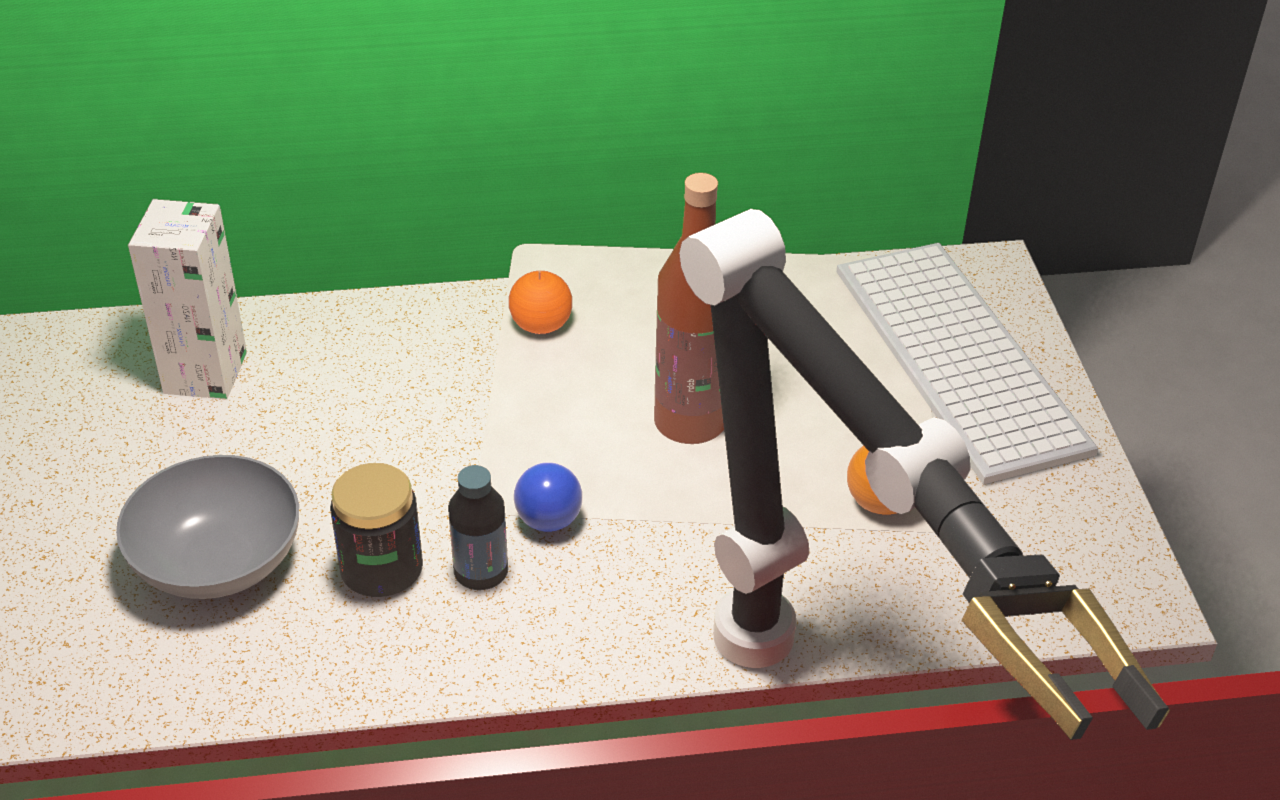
<question>Identify the one closer to the camera: the box at (189,298) or the surface at (755,442).</question>
<answer>surface at (755,442)</answer>
<question>How far back from the lens is the bottle at (478,531)? I need it in m.</question>
<answer>1.57</answer>
<question>From this vantage point, how far off is the surface at (774,443)? I need it in m.</question>
<answer>1.43</answer>
<question>Can you tell how far the ball at (548,496) is from the camera? I need it in m.</question>
<answer>1.63</answer>
<question>Between the surface at (987,460) and the ball at (548,496), what's the distance? I need it in m.</question>
<answer>0.45</answer>
<question>What's the depth of the surface at (846,244) in this frame? I need it in m.</question>
<answer>2.28</answer>
<question>For this image, determine the depth of the surface at (367,518). I need it in m.</question>
<answer>1.54</answer>
